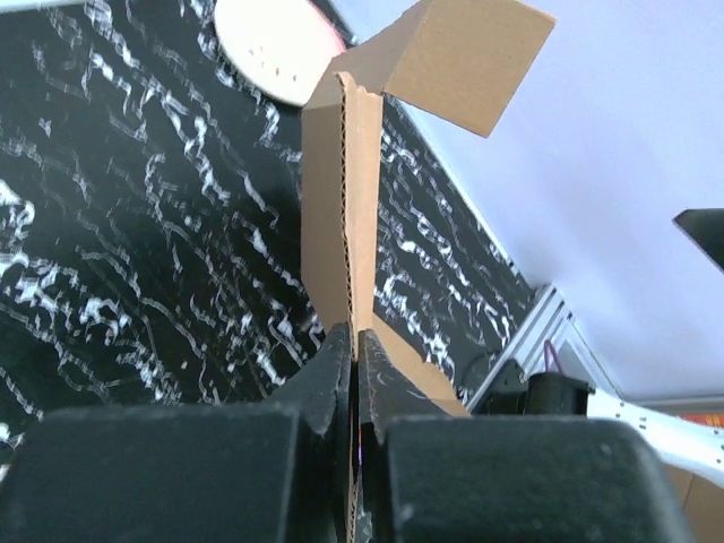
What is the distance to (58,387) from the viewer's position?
39.0 centimetres

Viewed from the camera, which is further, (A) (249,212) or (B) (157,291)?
(A) (249,212)

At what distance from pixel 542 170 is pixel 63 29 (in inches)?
27.18

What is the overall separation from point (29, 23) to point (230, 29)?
0.23 metres

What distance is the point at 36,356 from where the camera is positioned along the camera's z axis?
388 mm

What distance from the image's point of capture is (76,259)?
0.43m

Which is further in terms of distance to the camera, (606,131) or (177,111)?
(606,131)

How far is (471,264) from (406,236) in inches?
5.38

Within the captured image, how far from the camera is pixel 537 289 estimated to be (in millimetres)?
841

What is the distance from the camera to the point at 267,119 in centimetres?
60.0

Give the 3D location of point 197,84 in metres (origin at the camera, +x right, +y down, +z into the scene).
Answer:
(-0.211, -0.243, 0.556)

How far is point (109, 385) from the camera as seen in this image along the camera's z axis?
1.351 feet

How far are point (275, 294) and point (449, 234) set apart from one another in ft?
1.10

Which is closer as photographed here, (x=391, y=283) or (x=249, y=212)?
(x=249, y=212)

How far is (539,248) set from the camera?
826 millimetres

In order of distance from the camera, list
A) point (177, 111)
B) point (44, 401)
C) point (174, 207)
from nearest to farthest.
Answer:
point (44, 401), point (174, 207), point (177, 111)

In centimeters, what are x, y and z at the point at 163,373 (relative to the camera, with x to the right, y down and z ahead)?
(-20.1, 9.8, 44.0)

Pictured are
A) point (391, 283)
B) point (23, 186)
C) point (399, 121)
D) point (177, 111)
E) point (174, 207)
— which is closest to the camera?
point (23, 186)

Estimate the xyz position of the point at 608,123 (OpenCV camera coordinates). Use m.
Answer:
(0.359, -0.223, 0.642)

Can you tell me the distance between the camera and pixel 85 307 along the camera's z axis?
1.375 feet

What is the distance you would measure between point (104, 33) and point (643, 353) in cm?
97.4

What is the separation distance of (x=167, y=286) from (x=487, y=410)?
0.47m

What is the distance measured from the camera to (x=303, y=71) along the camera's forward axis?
2.137 ft
